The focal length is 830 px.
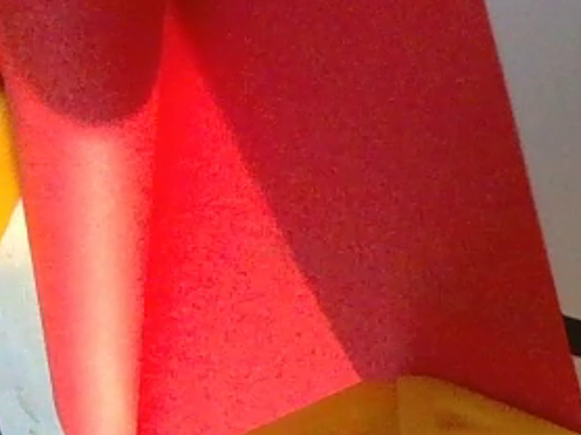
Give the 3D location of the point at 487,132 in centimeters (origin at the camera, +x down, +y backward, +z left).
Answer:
(-0.7, -7.1, -1.7)

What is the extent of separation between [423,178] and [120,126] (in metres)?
0.039

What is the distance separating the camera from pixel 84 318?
0.400 ft

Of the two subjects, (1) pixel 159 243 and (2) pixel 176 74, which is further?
(1) pixel 159 243

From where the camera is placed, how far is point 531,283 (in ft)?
0.244

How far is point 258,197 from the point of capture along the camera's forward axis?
9.8cm

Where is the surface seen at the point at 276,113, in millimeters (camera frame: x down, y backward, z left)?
(-11, -89, 1)

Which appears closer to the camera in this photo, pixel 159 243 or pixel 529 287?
pixel 529 287

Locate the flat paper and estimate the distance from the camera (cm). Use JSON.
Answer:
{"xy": [318, 90], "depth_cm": 8.3}

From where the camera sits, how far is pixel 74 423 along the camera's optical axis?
0.476 feet

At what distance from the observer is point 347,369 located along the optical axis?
100mm

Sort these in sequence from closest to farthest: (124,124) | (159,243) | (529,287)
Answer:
(529,287)
(124,124)
(159,243)

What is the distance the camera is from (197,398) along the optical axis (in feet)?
0.425

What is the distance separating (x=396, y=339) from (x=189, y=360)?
0.045 m

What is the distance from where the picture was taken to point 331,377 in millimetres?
103

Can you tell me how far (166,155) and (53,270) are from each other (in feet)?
0.080

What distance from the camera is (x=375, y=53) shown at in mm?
76
